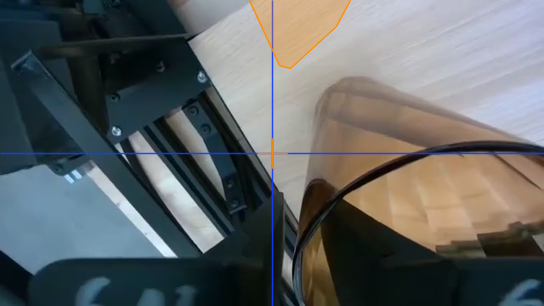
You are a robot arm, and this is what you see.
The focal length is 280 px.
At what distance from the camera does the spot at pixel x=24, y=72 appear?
About 10.9 cm.

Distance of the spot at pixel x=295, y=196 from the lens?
About 26.8 cm.

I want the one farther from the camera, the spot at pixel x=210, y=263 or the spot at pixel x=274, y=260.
The spot at pixel x=274, y=260.

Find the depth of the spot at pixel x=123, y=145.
About 29.0 cm.

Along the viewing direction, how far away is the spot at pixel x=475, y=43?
About 19.4 cm.

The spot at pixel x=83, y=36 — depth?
About 12.8 cm.

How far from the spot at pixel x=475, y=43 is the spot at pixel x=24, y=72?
About 26.2 cm.

